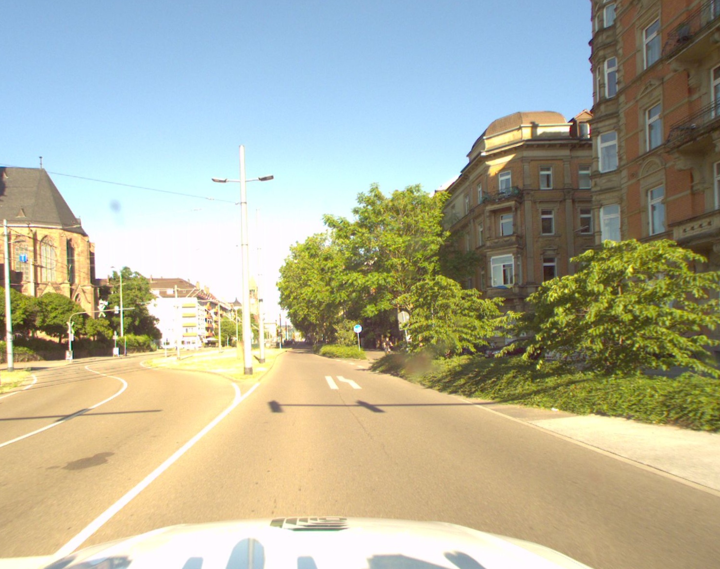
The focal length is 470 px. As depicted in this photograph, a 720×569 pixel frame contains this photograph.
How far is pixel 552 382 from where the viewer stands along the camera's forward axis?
10778mm

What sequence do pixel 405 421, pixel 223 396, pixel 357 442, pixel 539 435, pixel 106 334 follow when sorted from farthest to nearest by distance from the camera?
pixel 106 334 → pixel 223 396 → pixel 405 421 → pixel 539 435 → pixel 357 442

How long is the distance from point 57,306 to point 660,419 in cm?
6054

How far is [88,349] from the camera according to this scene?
60.5 m

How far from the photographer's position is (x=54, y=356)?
51.9m

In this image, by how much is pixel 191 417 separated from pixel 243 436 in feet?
8.02

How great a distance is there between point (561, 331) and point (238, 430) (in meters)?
7.53

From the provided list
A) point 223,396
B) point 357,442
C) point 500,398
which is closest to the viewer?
point 357,442

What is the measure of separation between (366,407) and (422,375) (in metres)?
6.20

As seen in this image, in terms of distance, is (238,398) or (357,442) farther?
(238,398)

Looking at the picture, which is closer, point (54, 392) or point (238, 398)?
point (238, 398)

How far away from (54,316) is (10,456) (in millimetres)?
55485

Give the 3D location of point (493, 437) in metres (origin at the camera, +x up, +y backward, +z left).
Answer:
(-2.40, -7.55, -2.07)

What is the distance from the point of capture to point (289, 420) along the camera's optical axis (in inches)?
354

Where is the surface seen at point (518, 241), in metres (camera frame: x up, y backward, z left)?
(2.98, -37.79, -11.58)

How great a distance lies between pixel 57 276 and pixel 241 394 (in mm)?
73409

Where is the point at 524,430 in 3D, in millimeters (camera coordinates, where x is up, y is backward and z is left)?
(-2455, -8111, -2711)

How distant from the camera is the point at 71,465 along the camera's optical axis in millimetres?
5584

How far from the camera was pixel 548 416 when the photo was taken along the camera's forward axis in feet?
30.6

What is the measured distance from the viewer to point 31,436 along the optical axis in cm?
775

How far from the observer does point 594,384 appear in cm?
987

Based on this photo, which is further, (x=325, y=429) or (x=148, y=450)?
(x=325, y=429)

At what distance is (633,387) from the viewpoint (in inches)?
359
